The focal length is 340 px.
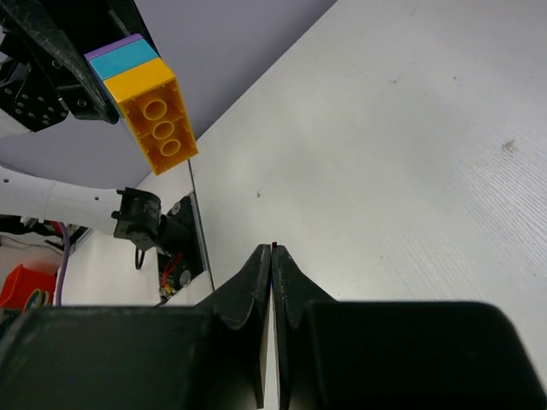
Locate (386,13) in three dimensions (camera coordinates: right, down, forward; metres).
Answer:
(0.195, -0.320, 0.559)

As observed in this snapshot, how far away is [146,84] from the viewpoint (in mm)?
165

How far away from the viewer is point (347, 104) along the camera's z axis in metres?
0.531

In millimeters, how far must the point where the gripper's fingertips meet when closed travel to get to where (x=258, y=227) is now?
397

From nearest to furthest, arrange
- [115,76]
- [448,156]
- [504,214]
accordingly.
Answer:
[115,76], [504,214], [448,156]

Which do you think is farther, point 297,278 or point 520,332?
point 520,332

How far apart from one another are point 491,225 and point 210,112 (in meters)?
0.636

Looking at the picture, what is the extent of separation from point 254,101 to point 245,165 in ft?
0.532

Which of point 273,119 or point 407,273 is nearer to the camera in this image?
point 407,273

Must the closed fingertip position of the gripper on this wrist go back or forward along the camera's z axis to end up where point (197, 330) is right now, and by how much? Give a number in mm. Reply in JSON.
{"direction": "back", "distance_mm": 116}

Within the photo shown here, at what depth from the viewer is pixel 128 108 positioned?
16.7 centimetres

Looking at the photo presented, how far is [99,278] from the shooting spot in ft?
2.720

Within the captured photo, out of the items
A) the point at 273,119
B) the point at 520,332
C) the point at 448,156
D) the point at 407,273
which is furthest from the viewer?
the point at 273,119

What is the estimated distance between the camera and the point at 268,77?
2.332 ft

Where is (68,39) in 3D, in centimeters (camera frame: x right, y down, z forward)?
(-13.0, -10.6, 21.5)

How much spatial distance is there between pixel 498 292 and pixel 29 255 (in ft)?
11.221

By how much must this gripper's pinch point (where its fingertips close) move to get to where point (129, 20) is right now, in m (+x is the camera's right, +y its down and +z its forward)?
(-0.096, -0.145, 0.077)

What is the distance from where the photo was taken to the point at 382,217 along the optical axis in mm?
414

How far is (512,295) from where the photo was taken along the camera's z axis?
11.85 inches

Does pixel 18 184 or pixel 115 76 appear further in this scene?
pixel 18 184

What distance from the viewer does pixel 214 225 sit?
0.621 m

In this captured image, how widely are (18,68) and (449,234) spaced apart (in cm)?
46.2

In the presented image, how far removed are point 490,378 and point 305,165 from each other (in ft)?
1.683

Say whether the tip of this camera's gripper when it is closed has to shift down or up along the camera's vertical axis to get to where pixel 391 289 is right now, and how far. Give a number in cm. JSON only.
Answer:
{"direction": "down", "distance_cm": 7.4}

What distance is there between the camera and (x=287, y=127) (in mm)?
602

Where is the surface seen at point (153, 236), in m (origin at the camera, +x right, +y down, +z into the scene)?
(-0.199, 0.055, 0.571)

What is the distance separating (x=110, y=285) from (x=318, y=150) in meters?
0.581
